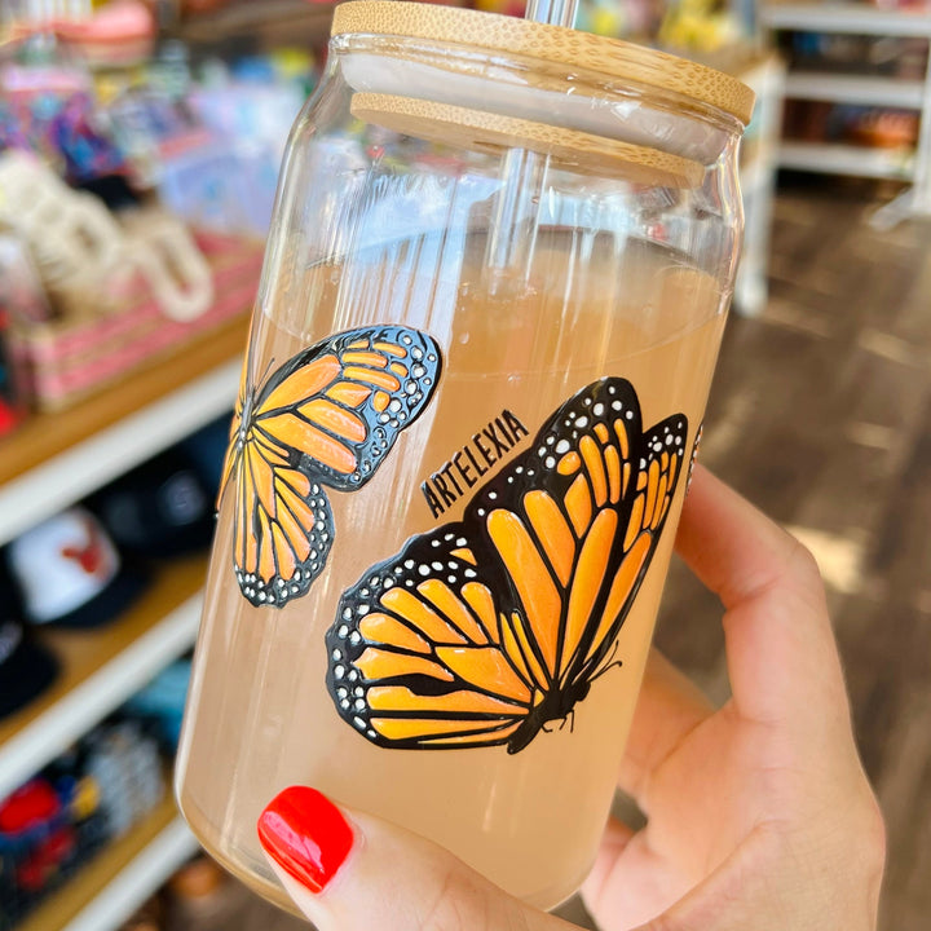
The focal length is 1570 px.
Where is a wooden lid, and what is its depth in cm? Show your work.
Location: (524, 137)
Edges: (351, 104), (702, 173)
Apparent span = √((702 − 351)² + (173 − 104)²) = 358 px
Physical span ≈ 5.8 cm
Depth = focal length × physical span ÷ apparent span = 1570 × 5.8 ÷ 358 = 25.4 cm
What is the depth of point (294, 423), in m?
0.257
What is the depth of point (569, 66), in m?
0.240
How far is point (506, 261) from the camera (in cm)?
25.5
